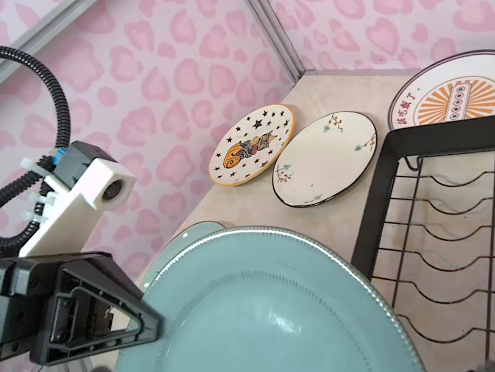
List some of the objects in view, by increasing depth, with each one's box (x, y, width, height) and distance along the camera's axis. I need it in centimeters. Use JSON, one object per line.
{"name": "white floral plate", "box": [272, 111, 105, 96], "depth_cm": 63.3}
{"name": "plate with orange rim", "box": [208, 104, 87, 82], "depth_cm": 79.3}

